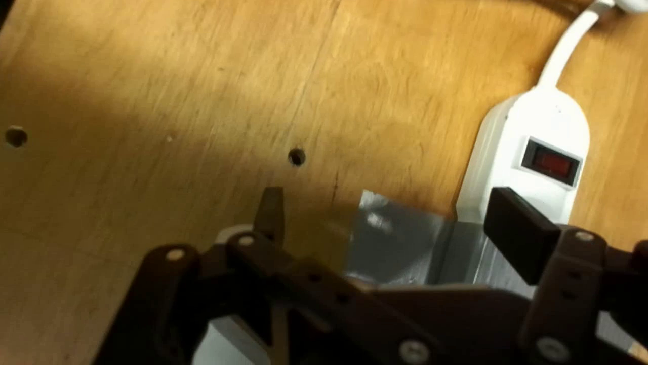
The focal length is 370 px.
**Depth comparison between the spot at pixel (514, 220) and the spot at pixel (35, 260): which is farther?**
the spot at pixel (35, 260)

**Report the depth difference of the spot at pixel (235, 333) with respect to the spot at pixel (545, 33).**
-4.0 cm

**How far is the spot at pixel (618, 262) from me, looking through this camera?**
11.3 cm

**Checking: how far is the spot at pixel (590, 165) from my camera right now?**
22.6 cm

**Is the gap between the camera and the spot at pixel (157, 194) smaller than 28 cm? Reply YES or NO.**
YES

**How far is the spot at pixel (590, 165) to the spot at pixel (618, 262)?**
13.9 cm

